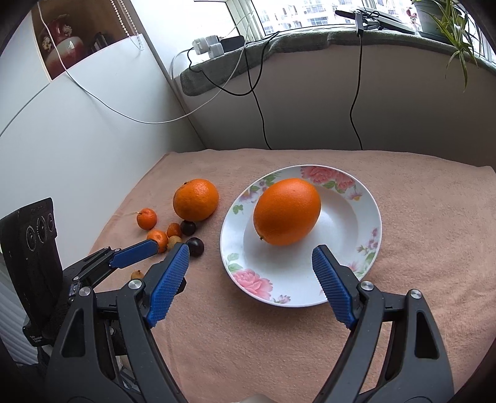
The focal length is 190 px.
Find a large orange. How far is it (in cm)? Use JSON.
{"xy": [286, 211], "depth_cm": 16.9}
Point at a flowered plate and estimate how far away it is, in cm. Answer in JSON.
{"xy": [278, 276], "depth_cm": 18.0}
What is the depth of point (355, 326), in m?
0.050
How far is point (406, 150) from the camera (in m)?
0.325
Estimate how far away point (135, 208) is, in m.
0.390
